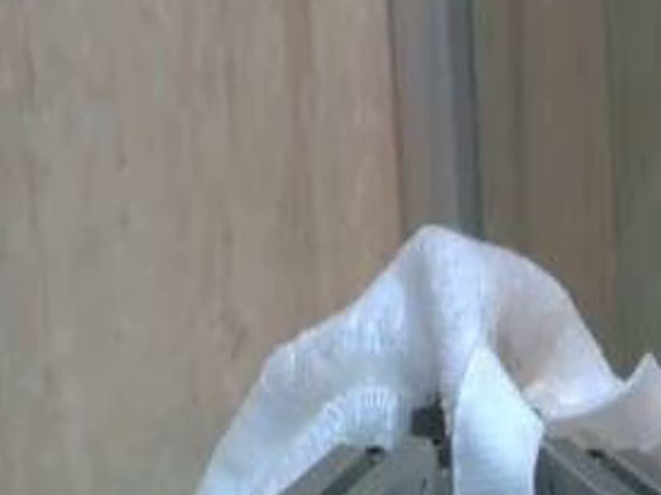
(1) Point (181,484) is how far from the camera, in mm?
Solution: 344mm
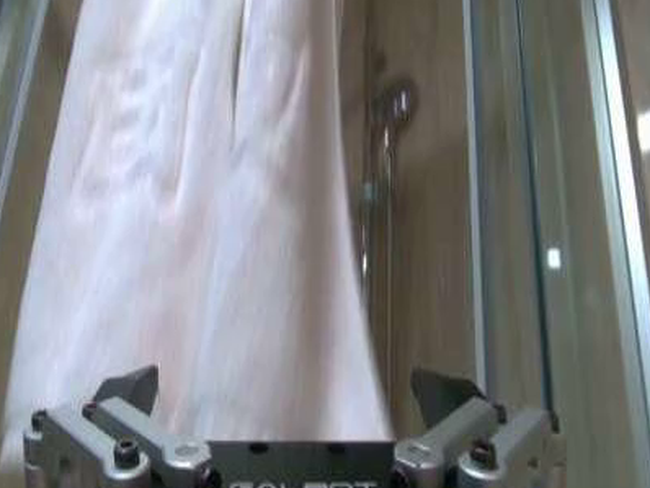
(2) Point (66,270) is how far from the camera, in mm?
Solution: 324mm
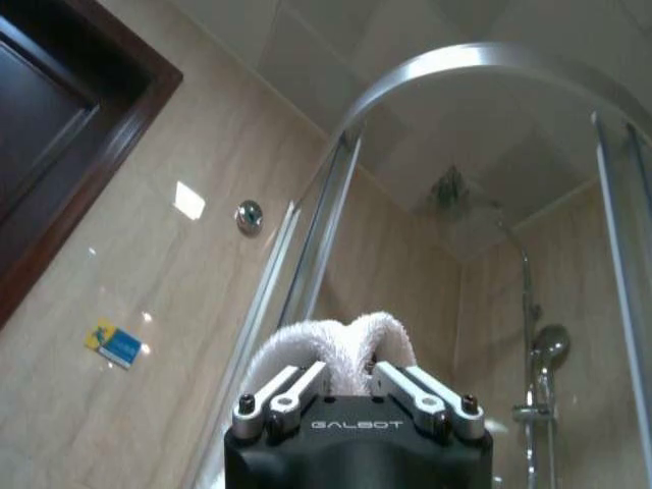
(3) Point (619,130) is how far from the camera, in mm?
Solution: 718mm
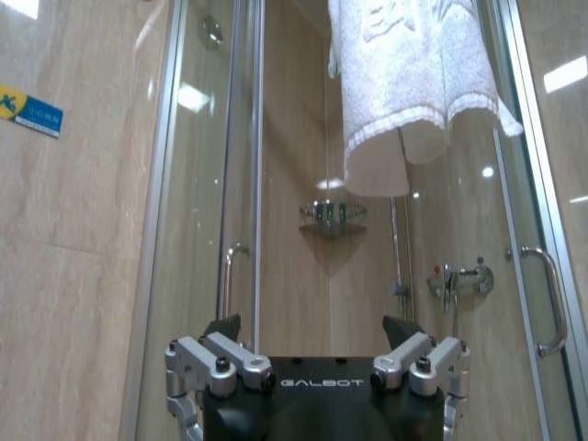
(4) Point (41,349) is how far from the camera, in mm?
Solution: 661mm
